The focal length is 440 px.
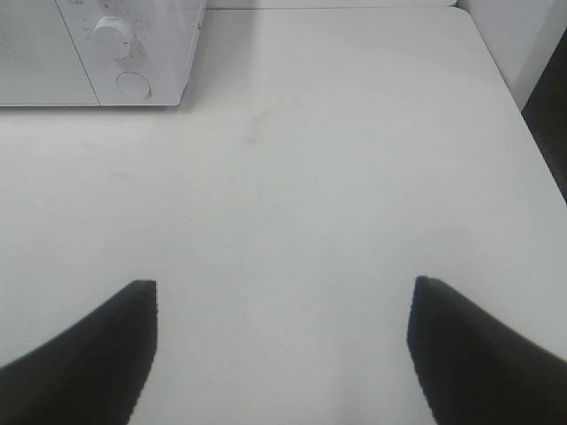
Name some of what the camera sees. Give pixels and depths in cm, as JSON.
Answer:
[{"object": "pale matte tabletop", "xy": [337, 177], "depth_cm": 44.5}]

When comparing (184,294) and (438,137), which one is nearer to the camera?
(184,294)

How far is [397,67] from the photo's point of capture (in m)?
0.563

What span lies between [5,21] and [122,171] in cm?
17.0

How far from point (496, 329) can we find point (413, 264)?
0.981 ft

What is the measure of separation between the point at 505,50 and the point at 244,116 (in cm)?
33.4

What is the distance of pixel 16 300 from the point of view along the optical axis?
36.3cm

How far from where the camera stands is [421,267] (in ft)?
1.233

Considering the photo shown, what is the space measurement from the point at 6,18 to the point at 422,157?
1.378 ft

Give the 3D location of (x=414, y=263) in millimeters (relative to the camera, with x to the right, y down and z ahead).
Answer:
(112, 59, 379)

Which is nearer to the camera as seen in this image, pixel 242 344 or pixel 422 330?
pixel 422 330

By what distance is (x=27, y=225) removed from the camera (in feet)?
1.360

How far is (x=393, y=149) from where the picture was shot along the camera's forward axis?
470mm

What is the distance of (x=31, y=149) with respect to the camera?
481 millimetres

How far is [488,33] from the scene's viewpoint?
0.589 m

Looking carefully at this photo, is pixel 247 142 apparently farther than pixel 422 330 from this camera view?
Yes

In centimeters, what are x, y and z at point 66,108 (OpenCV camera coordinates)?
(-25.2, -10.0, 51.8)

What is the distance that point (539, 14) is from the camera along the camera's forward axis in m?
0.482
